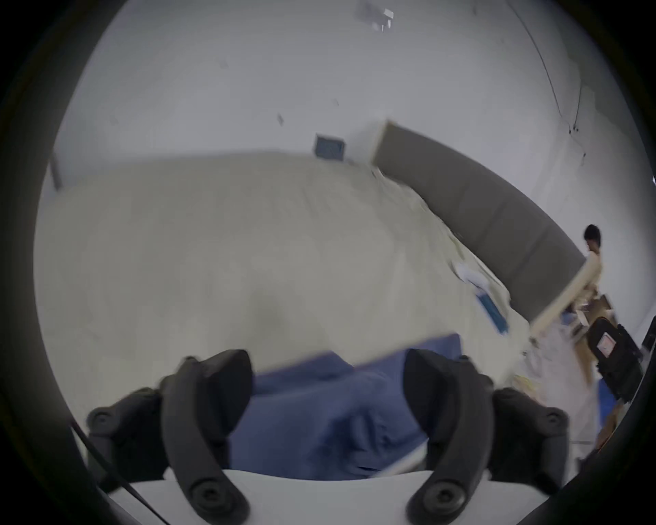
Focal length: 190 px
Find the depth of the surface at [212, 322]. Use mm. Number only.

242

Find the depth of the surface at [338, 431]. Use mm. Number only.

175

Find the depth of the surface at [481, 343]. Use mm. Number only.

328

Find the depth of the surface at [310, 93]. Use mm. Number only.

740

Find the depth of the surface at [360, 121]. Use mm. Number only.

930

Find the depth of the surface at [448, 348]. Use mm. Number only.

296

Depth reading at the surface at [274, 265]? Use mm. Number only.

347

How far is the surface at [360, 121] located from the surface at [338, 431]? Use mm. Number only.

1293

